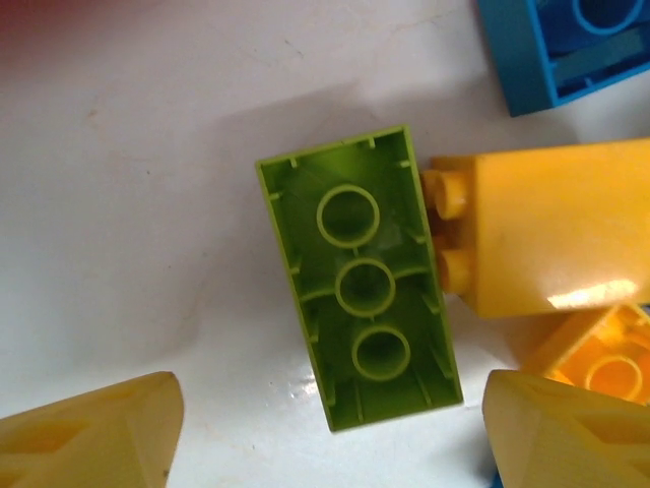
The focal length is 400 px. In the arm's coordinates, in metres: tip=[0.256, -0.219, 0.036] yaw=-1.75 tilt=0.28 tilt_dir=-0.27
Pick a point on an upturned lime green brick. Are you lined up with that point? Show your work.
Upturned lime green brick: pixel (355, 290)
Going straight down, the gripper lands at: (332, 392)
Offset right in the image: about 0.006 m
Offset up in the image: about 0.023 m
Image right, in the arm's axes = (cos(yaw), sin(yaw)) = (cos(-1.75), sin(-1.75)) = (-0.178, -0.984)
Image up, in the arm's axes = (-sin(yaw), cos(yaw)) = (0.984, -0.178)
Move = offset right * image right + offset up * image up = 0.006 * (-0.178, -0.984) + 0.023 * (0.984, -0.178) = (0.022, -0.010) m
Target = tip + move = (0.256, -0.219) + (0.022, -0.010) = (0.278, -0.229) m
Length of the move = sqrt(0.022^2 + (-0.010)^2) = 0.024 m
Lined up (within 0.02 m)? 0.024 >= 0.02, so no
